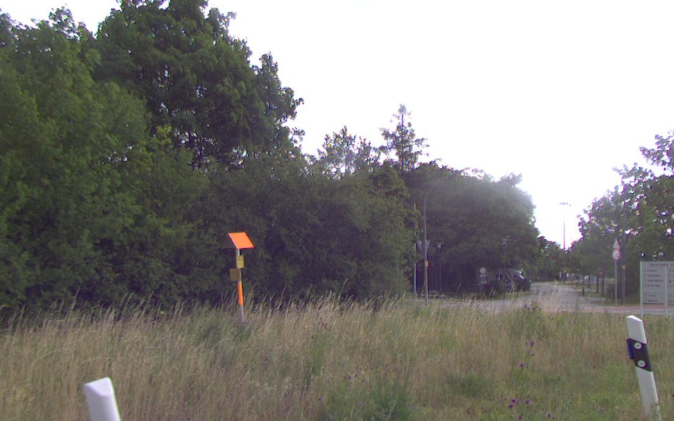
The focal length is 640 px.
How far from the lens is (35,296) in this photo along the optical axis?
39.0 feet

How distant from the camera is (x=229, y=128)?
21.8 metres

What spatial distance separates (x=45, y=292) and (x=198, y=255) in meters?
3.53

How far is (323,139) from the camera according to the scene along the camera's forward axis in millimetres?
50874

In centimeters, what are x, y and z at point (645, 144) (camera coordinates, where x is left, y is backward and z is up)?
(-1882, -4090, 380)

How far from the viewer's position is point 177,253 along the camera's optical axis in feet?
46.7

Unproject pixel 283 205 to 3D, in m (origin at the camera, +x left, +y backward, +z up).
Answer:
(1.51, -17.85, 0.12)

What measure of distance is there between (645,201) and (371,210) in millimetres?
29505

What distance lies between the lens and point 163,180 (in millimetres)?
14128

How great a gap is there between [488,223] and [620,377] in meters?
55.1

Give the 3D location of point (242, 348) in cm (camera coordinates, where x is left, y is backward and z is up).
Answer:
(122, -806, -172)

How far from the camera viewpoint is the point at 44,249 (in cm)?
1202

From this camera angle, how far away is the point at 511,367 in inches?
357

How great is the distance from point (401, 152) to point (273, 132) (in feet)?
103

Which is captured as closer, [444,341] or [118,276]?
[444,341]

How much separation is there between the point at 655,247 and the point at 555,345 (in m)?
34.4

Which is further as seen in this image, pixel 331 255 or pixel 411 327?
pixel 331 255

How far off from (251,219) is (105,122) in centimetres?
383

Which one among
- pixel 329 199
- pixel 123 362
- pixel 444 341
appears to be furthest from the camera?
pixel 329 199

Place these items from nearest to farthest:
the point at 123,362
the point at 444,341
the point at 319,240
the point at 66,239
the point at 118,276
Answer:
the point at 123,362 < the point at 444,341 < the point at 66,239 < the point at 118,276 < the point at 319,240

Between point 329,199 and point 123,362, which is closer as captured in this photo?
point 123,362

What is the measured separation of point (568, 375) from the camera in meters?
9.00

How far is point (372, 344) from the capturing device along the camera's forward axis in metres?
9.88
